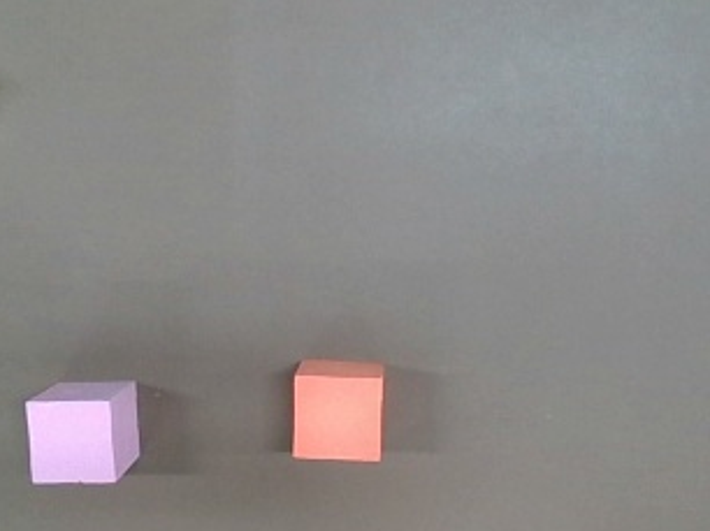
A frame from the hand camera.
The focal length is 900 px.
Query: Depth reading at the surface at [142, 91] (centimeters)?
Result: 66.9 centimeters.
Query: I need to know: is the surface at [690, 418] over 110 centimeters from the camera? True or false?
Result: False.
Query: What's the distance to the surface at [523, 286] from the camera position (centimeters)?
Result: 66.7 centimeters.
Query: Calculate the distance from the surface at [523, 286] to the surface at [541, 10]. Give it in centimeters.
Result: 19.8 centimeters.
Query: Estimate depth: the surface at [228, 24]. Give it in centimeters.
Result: 66.1 centimeters.
